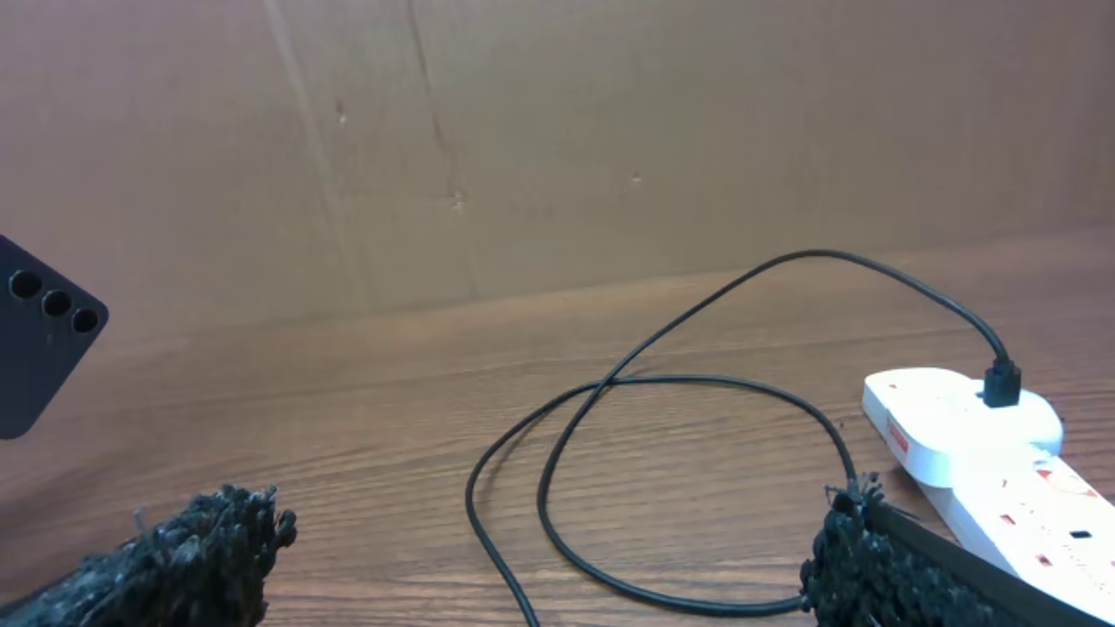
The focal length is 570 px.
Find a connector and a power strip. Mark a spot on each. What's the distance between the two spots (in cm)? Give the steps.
Connector: at (1004, 375), depth ≈ 26.7 cm
Power strip: at (1028, 516), depth ≈ 25.6 cm
Offset across the image ≈ 6.3 cm
Depth offset = 26.7 - 25.6 = 1.1 cm
Distance = sqrt(offset across the image^2 + depth offset^2) = sqrt(6.3^2 + 1.1^2) = 6.4 cm
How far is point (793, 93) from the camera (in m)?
0.538
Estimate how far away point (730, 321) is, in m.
0.510
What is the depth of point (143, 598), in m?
0.064
